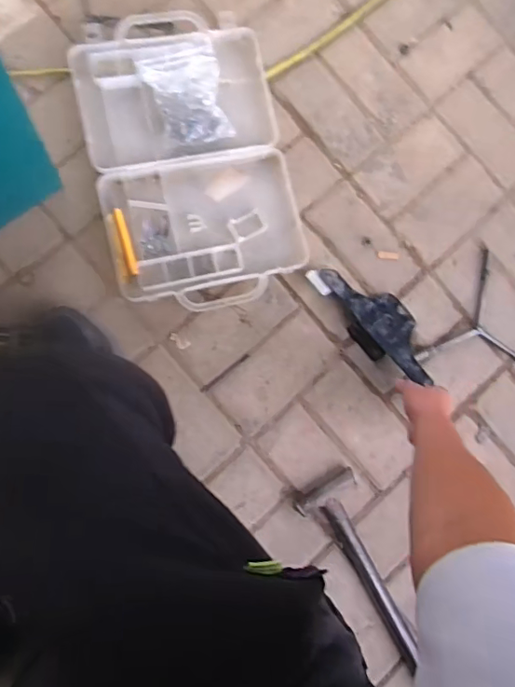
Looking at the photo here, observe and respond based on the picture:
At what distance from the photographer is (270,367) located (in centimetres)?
80.2

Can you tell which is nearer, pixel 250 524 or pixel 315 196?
pixel 250 524

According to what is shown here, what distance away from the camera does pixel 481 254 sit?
858 millimetres

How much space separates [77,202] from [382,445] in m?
0.585

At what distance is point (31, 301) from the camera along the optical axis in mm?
764

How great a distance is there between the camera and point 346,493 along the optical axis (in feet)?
2.591

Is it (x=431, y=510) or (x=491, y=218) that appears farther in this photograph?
(x=491, y=218)

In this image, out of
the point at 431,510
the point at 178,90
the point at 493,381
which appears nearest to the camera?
the point at 431,510

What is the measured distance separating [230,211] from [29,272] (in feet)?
1.002

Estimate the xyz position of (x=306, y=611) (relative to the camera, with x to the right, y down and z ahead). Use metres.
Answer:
(0.036, 0.196, 0.387)

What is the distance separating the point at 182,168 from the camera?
797mm

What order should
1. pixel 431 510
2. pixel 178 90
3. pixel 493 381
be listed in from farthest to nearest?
1. pixel 493 381
2. pixel 178 90
3. pixel 431 510

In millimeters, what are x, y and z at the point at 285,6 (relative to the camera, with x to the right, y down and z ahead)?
(46, -550, 863)

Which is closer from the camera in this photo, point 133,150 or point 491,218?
point 133,150

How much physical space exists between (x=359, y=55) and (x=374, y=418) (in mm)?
589

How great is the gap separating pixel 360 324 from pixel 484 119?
422 millimetres

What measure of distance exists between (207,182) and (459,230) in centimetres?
41.4

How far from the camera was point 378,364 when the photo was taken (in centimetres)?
81.6

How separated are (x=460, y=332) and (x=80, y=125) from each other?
2.173 ft

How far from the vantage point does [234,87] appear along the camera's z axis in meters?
0.810

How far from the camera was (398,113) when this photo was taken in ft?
2.833

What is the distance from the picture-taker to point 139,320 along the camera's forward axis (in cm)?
80.9

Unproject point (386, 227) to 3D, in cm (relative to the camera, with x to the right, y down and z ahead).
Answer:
(20.8, -18.6, 84.7)
